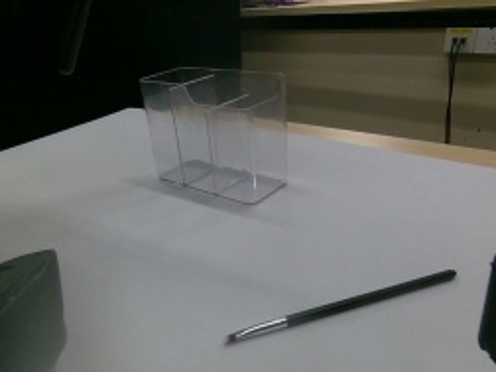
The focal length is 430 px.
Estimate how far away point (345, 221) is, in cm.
34.0
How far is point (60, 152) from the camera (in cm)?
55.4
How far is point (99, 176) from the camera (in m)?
0.469
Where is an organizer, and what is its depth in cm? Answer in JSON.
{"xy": [215, 113], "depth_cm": 34.7}
